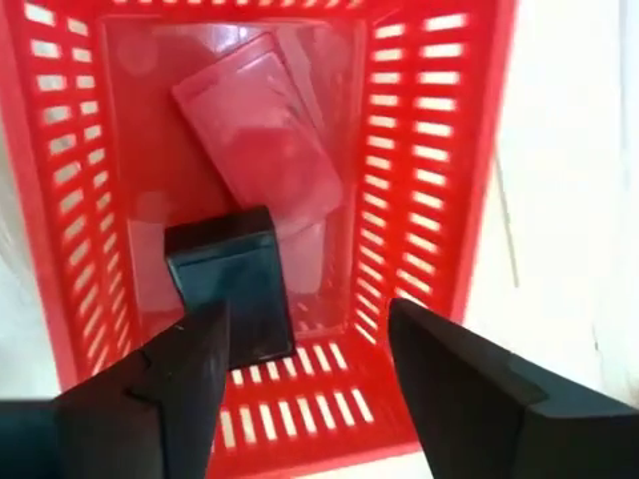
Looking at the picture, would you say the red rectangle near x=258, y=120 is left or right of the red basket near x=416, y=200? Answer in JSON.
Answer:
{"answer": "left"}
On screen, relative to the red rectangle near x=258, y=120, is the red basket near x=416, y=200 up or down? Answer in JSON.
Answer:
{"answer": "down"}
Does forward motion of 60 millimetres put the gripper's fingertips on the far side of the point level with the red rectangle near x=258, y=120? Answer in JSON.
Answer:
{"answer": true}
